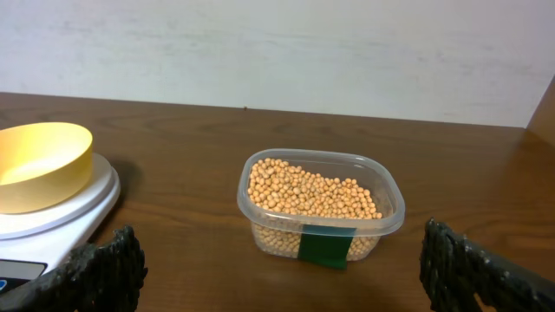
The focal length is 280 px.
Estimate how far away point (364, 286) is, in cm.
26.7
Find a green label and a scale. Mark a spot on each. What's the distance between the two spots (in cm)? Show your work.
Green label: at (323, 248), depth ≈ 26.6 cm
Scale: at (41, 233), depth ≈ 26.4 cm
Difference across the image ≈ 26.8 cm
Depth difference = 26.6 - 26.4 = 0.2 cm
Distance = √(difference across the image² + depth difference²) = √(26.8² + 0.2²) = 26.8 cm
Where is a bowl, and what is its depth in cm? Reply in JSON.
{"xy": [45, 147], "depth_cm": 32.3}
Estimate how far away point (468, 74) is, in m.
0.572
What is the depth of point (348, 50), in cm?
54.9
